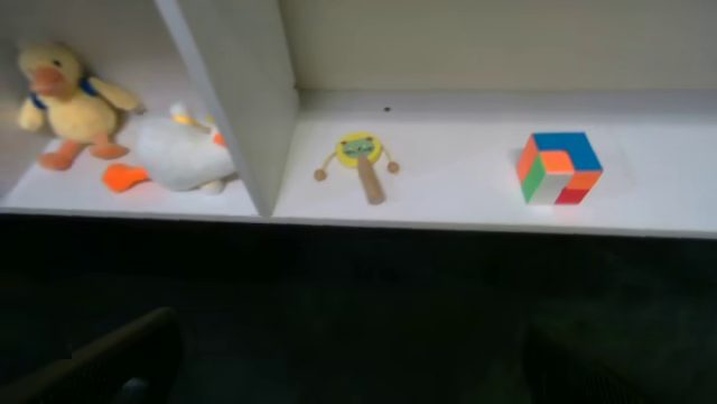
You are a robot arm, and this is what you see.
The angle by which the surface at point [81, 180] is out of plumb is 90 degrees.
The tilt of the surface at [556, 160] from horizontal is 2 degrees.
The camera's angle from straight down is 36 degrees.
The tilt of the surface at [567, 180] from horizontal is 89 degrees.
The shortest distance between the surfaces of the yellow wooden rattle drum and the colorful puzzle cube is 5 inches.
